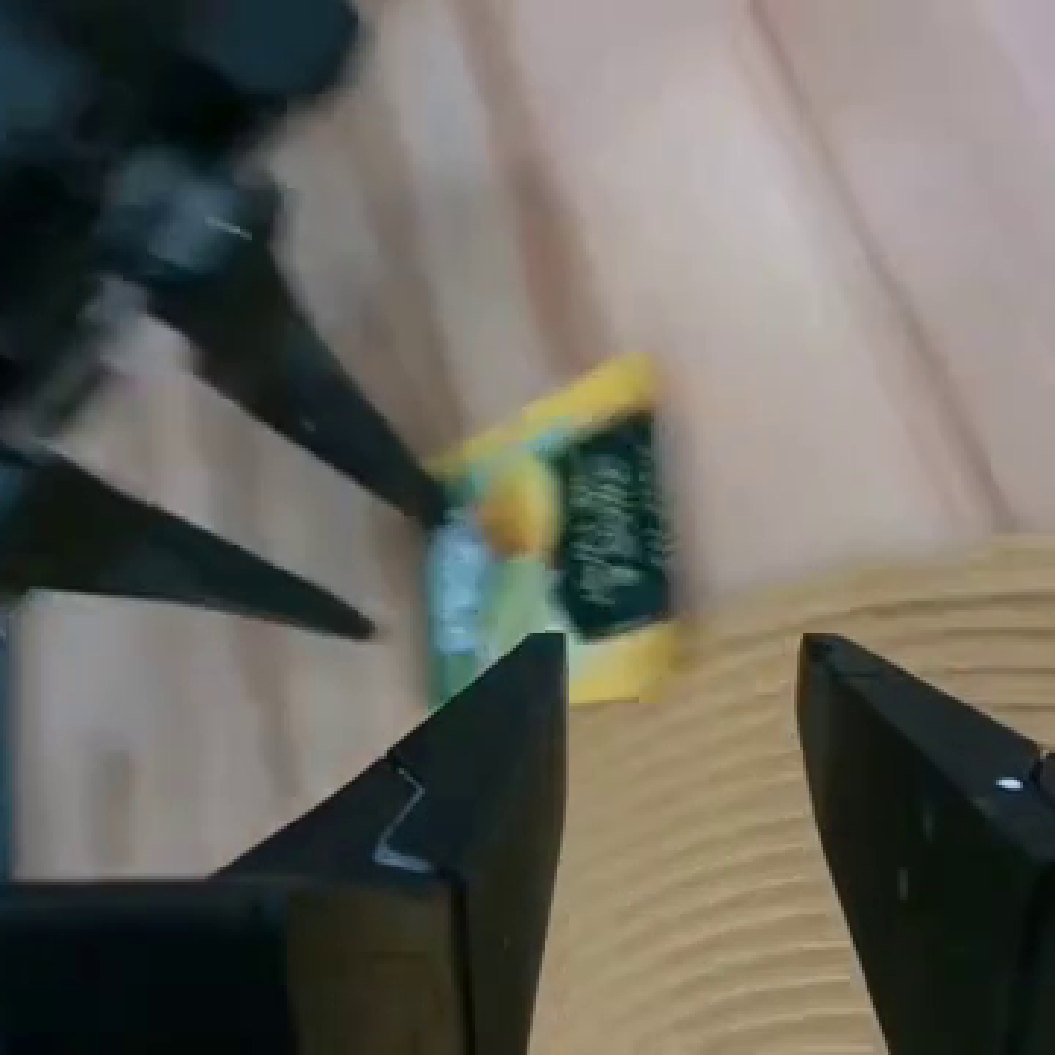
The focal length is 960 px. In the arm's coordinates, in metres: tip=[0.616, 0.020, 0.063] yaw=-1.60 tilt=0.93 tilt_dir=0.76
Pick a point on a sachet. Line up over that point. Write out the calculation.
Sachet: pixel (558, 531)
Going straight down, the gripper lands at: (926, 705)
Error right in the picture ≈ -0.077 m
Error up in the picture ≈ 0.039 m
Picture right, in the arm's axes = (cos(yaw), sin(yaw)) = (cos(-1.60), sin(-1.60)) = (-0.029, -1.000)
Picture up, in the arm's axes = (-sin(yaw), cos(yaw)) = (1.000, -0.029)
Move = error right · picture right + error up · picture up = -0.077 · (-0.029, -1.000) + 0.039 · (1.000, -0.029) = (0.041, 0.076) m
New position = tip + move = (0.616, 0.020) + (0.041, 0.076) = (0.657, 0.096) m
Length of the move = √(0.041² + 0.076²) = 0.086 m
Lined up to begin with (within 0.02 m)? 0.086 ≥ 0.02, so no
